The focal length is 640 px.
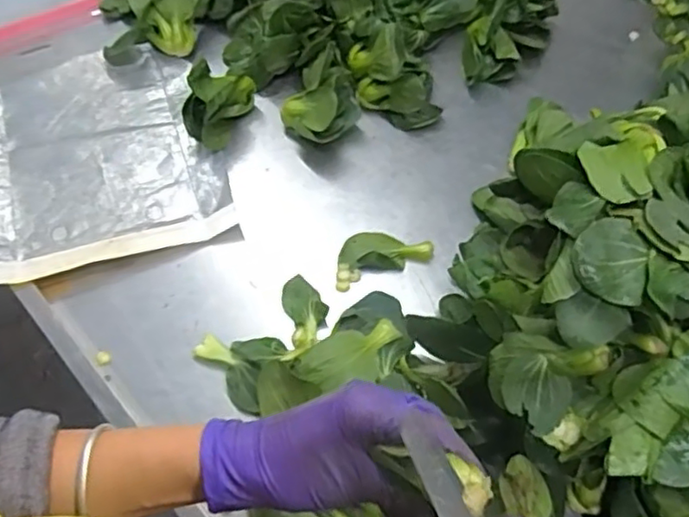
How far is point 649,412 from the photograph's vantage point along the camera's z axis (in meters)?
0.451

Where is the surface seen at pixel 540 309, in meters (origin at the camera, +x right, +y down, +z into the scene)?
(0.164, 0.042, 0.525)

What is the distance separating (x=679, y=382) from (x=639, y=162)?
17.2cm

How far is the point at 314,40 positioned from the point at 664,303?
20.18 inches

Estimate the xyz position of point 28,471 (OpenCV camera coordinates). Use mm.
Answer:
(-169, 114, 353)

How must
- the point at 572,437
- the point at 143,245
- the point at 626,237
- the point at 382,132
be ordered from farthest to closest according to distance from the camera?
1. the point at 382,132
2. the point at 143,245
3. the point at 572,437
4. the point at 626,237

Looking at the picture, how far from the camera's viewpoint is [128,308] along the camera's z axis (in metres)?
0.656

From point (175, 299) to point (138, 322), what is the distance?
0.137 ft

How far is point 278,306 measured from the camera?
66.0cm

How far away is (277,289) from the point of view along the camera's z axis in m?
0.670

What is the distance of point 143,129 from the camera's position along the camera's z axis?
2.541 ft

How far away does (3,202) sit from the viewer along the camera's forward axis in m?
0.709

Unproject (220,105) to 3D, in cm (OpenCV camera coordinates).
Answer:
(-13.9, -17.4, 73.4)

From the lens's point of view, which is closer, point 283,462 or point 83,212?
point 283,462

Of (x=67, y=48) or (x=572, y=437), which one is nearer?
(x=572, y=437)

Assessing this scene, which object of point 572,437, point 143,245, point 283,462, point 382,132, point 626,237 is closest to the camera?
point 283,462

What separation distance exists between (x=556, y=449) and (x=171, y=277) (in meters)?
0.412

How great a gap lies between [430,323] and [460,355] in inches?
2.27

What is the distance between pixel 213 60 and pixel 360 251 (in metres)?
0.338

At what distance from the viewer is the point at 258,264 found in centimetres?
68.7

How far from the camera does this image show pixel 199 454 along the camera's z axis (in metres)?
0.369

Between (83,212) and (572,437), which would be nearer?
(572,437)

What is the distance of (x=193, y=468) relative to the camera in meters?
0.368
